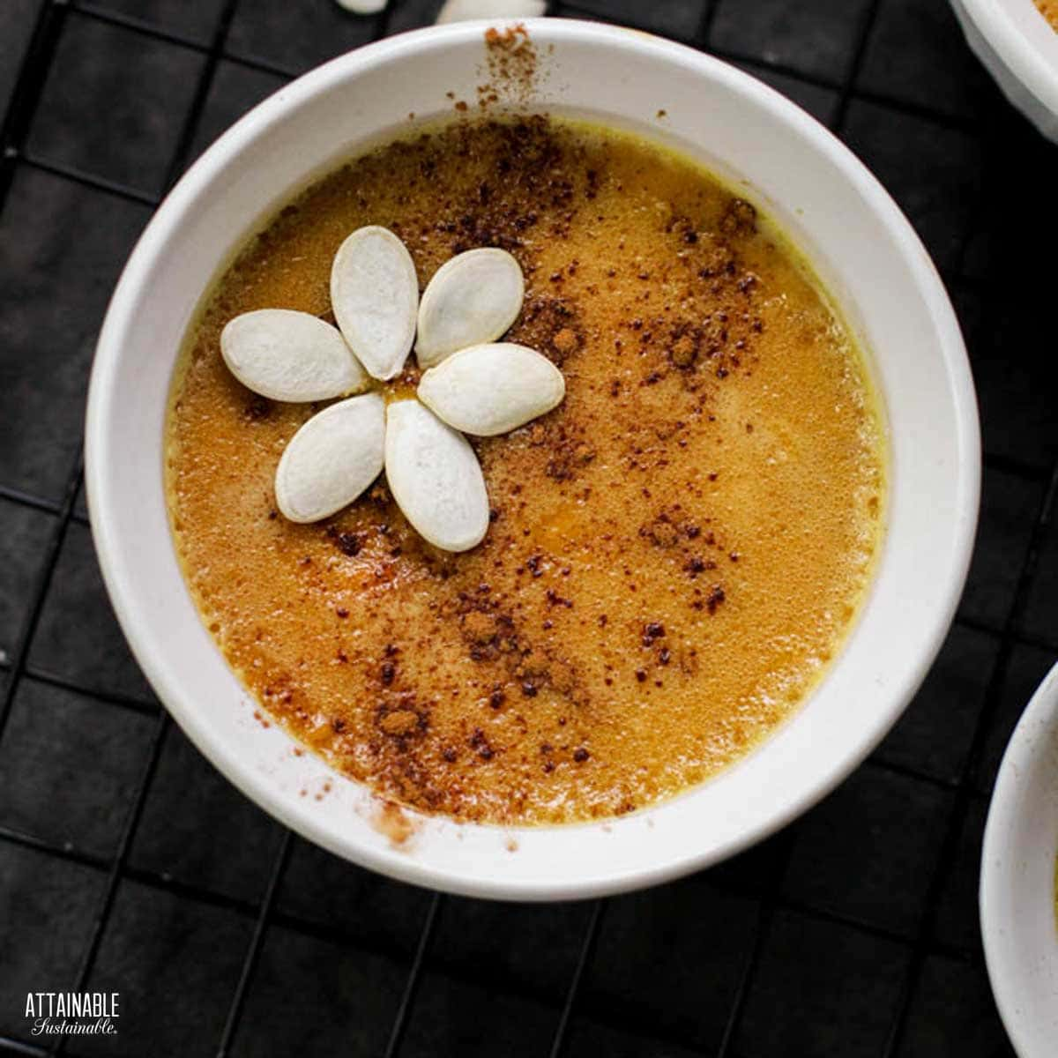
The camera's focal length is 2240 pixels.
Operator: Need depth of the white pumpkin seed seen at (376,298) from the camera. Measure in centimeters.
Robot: 25.5 cm
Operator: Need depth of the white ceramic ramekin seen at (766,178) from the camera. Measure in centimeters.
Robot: 25.9 cm
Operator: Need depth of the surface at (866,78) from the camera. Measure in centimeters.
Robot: 28.9 cm
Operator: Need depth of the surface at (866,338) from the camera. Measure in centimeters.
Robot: 26.3 cm
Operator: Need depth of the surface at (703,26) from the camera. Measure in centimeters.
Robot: 29.0 cm
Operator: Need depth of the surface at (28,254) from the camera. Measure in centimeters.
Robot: 29.2 cm
